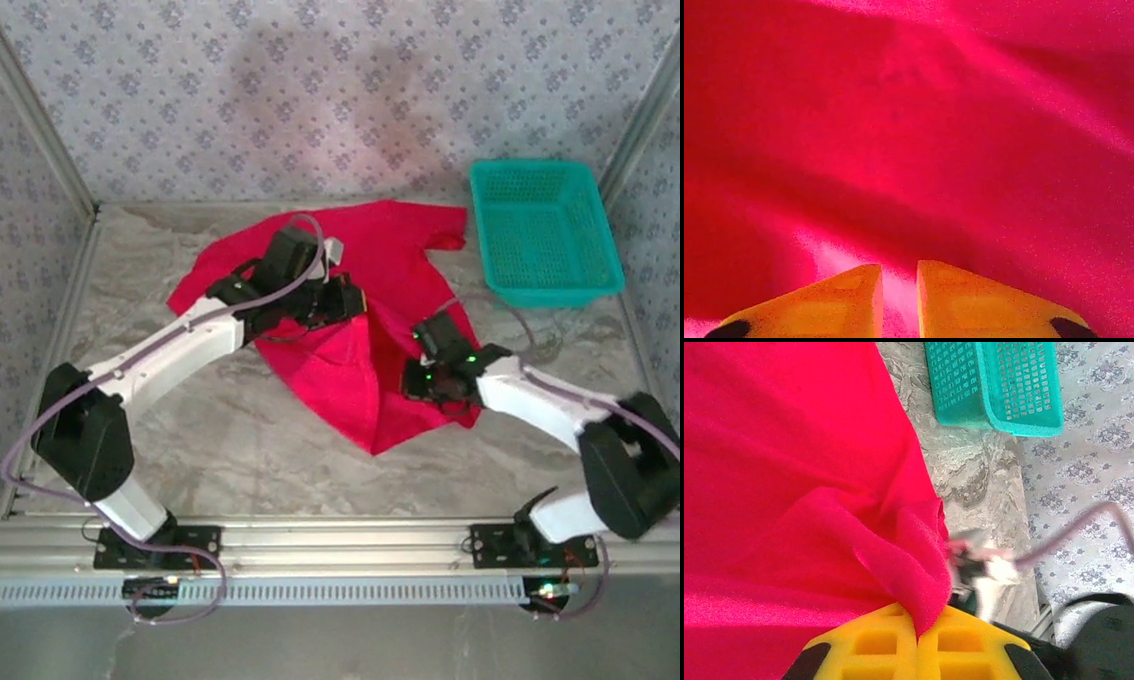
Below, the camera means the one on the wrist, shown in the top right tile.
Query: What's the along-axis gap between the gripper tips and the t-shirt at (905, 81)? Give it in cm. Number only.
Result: 5.9
